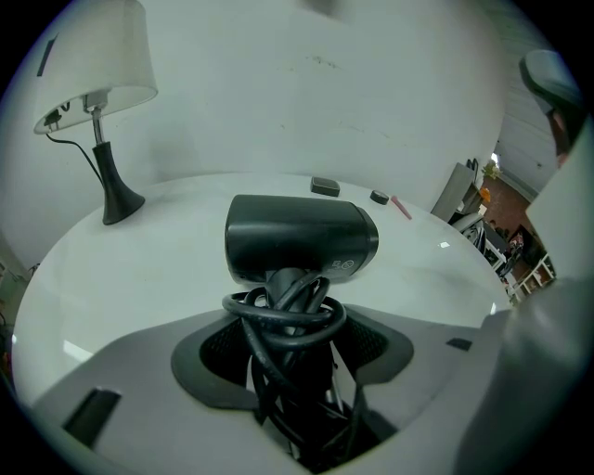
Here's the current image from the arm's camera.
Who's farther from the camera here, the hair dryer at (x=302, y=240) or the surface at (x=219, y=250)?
the surface at (x=219, y=250)
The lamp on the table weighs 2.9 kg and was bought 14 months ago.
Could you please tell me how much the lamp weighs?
The lamp weighs 2.9 kg.
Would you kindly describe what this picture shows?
A fisheye view shows a black hair dryer with its cord wrapped around the handle, in front of a glossy white table with a lamp and a few small items on it.
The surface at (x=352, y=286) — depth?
14.2 centimeters
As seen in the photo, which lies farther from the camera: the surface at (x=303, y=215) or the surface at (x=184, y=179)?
the surface at (x=184, y=179)
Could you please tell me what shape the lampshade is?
The lampshade is a cylinder that tapers slightly towards the top.
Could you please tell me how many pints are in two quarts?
There are four pints in two quarts.
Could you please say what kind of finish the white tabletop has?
Smooth and glossy
